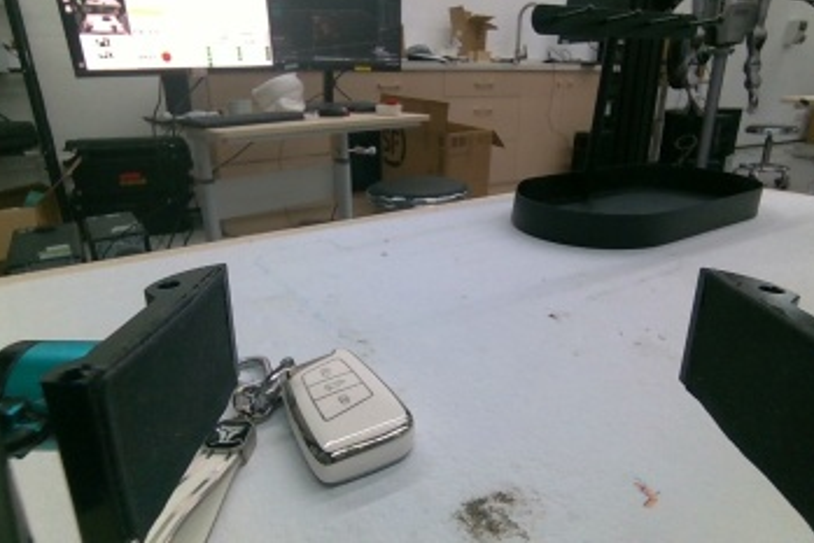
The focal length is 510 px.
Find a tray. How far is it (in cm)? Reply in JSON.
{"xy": [602, 199], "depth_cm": 58.2}
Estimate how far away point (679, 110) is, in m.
3.424
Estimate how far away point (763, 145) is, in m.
3.646
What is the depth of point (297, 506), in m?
0.171
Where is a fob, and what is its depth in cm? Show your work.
Position in the image: (351, 420)
Edge pixels: (297, 434), (392, 395)
Size in the image = √((392 - 297)² + (434 - 395)²) = 103 px
Actual size ≈ 3.8 cm
Depth = focal length · actual size / size in the image = 510 · 3.8 / 103 = 18.8 cm
